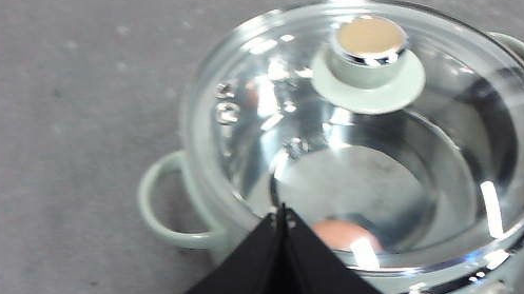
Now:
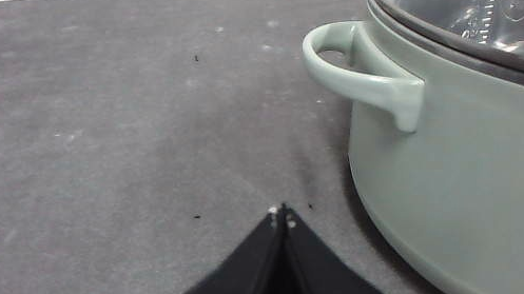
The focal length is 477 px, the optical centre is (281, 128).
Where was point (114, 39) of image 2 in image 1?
out of view
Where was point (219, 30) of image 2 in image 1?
[72, 45]
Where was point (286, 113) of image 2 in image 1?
[152, 152]
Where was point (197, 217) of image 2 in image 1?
[95, 283]
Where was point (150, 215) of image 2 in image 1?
[56, 290]
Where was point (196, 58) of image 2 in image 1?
[56, 92]
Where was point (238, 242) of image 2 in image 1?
out of view
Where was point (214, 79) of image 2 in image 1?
[80, 120]
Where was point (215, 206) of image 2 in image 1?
[107, 268]
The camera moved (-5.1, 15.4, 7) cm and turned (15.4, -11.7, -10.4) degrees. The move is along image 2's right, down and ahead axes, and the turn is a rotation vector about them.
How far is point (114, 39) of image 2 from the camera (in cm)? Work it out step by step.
Match in image 1: out of view, so can't triangulate
Depth ≈ 57.5 cm
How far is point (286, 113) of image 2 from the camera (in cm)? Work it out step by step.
Match in image 1: (152, 152)
Lens distortion: small
Corrected for the turn = (152, 152) rotated by (-15.4, 11.7, 10.4) degrees = (235, 266)
Disparity in y = 266 - 113 = 153 px
Pixels from centre = 266 - 128 = 138 px
Depth = (focal length × move down - pixels from centre × move ahead) / disparity = (477 × 15.4 - 138 × 7) / 153 = (7345.8 - 966) / 153 = 6379.8 / 153 = 41.7 cm
